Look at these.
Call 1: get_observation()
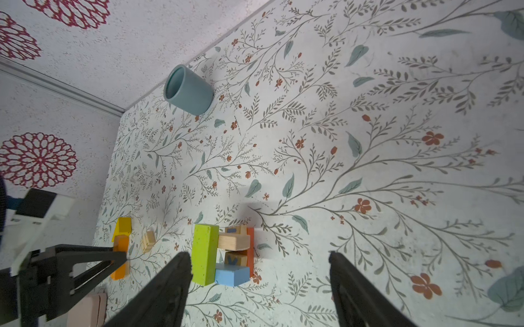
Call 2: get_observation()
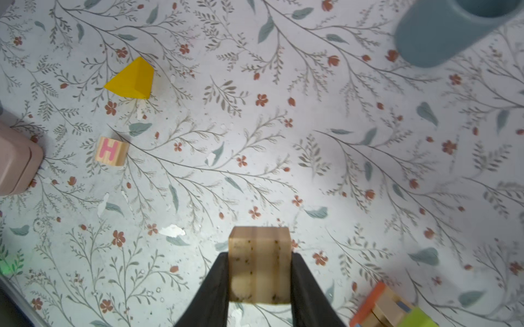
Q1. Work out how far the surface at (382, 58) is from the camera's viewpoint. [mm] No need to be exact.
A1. 237 mm

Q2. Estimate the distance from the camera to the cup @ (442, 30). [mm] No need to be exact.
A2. 179 mm

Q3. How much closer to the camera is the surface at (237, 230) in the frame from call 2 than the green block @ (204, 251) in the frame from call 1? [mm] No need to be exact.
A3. 121 mm

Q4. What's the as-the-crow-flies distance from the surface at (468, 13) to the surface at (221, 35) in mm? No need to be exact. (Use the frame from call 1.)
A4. 458 mm

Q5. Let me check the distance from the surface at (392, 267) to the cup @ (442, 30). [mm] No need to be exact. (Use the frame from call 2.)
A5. 241 mm

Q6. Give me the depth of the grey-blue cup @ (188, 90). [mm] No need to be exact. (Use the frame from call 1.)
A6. 357 mm

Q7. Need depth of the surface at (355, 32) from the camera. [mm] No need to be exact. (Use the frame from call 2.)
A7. 242 mm

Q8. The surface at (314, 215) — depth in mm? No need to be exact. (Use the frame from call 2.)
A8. 225 mm

